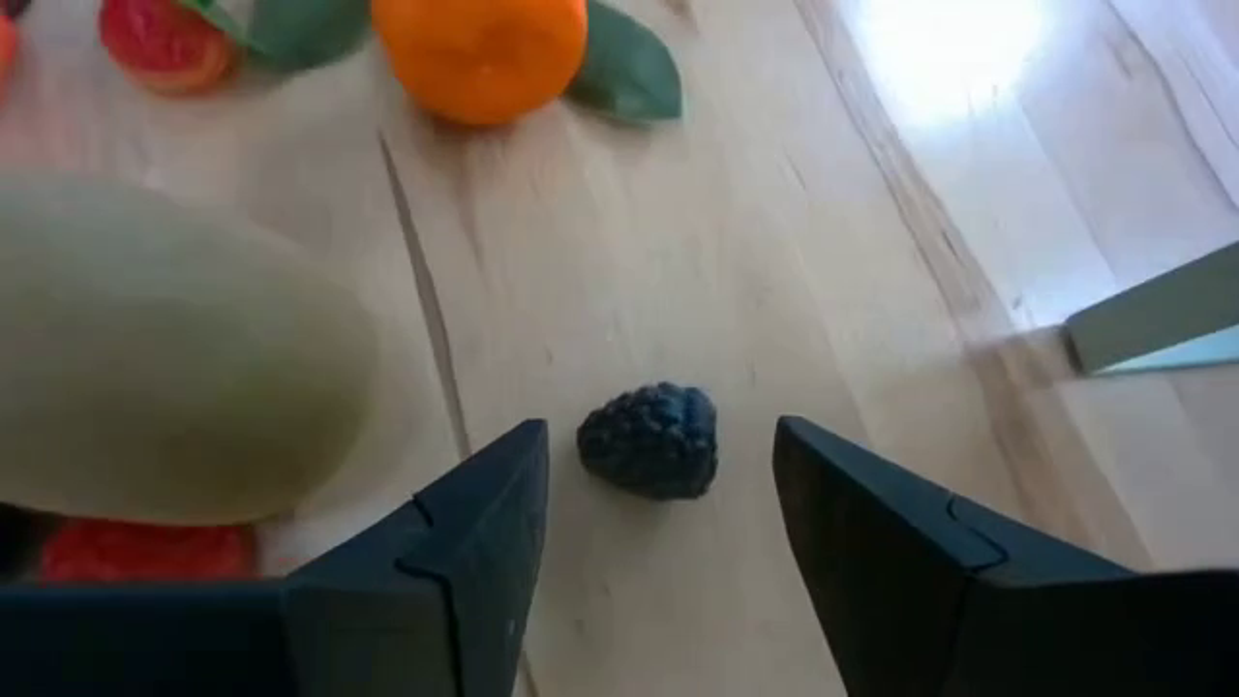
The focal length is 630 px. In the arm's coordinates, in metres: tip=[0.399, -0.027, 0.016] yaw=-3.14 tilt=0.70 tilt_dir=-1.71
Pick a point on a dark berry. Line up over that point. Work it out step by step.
Dark berry: pixel (649, 440)
Spot straight below the gripper: (665, 461)
Error right in the picture ≈ -0.003 m
Error up in the picture ≈ 0.004 m
Picture right, in the arm's axes = (cos(yaw), sin(yaw)) = (cos(-3.14), sin(-3.14)) = (-1.000, -0.002)
Picture up, in the arm's axes = (-sin(yaw), cos(yaw)) = (0.002, -1.000)
Move = error right × picture right + error up × picture up = -0.003 × (-1.000, -0.002) + 0.004 × (0.002, -1.000) = (0.003, -0.004) m
New position = tip + move = (0.399, -0.027) + (0.003, -0.004) = (0.402, -0.031) m
Distance to move = √(0.003² + (-0.004)²) = 0.005 m
Lined up to begin with (within 0.02 m)? 0.005 < 0.02, so yes
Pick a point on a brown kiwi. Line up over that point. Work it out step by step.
Brown kiwi: pixel (167, 349)
Spot straight below the gripper: (665, 461)
Error right in the picture ≈ -0.075 m
Error up in the picture ≈ 0.010 m
Picture right, in the arm's axes = (cos(yaw), sin(yaw)) = (cos(-3.14), sin(-3.14)) = (-1.000, -0.002)
Picture up, in the arm's axes = (-sin(yaw), cos(yaw)) = (0.002, -1.000)
Move = error right × picture right + error up × picture up = -0.075 × (-1.000, -0.002) + 0.010 × (0.002, -1.000) = (0.075, -0.010) m
New position = tip + move = (0.399, -0.027) + (0.075, -0.010) = (0.474, -0.037) m
Distance to move = √(0.075² + (-0.010)²) = 0.076 m
Lined up to begin with (within 0.02 m)? 0.076 ≥ 0.02, so no
